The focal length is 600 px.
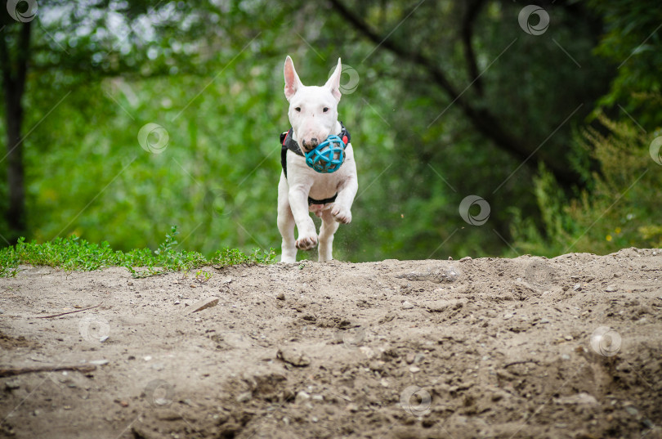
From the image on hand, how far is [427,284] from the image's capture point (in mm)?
4344

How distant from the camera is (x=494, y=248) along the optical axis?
11656mm

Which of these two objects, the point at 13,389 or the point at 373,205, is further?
the point at 373,205

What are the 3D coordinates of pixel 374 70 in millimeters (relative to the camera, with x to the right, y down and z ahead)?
(842, -2865, 11602)

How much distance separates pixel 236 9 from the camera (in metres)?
11.5

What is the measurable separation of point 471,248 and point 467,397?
8.78 metres

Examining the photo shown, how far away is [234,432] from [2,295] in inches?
95.1

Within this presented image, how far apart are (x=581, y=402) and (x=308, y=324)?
5.25 ft

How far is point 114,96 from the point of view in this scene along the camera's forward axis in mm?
11820

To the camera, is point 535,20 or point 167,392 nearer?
point 167,392

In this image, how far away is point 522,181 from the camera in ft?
37.9

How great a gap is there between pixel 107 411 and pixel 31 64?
9.70m

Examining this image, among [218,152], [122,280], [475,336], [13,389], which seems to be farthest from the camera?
[218,152]

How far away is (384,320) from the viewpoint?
3.68 m

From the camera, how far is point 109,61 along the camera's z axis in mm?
10883

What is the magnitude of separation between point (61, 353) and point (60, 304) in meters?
0.94

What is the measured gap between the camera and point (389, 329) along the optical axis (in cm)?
354

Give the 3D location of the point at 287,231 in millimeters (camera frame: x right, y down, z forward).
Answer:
(-448, 126, 6168)

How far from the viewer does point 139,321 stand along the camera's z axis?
3.67 metres

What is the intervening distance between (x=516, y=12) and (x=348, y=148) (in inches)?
296

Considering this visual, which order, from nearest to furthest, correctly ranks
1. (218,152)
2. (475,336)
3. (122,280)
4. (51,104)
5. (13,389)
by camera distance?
(13,389) < (475,336) < (122,280) < (51,104) < (218,152)

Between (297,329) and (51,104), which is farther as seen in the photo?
(51,104)

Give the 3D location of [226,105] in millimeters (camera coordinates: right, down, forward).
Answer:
(-2286, -2492, 13211)
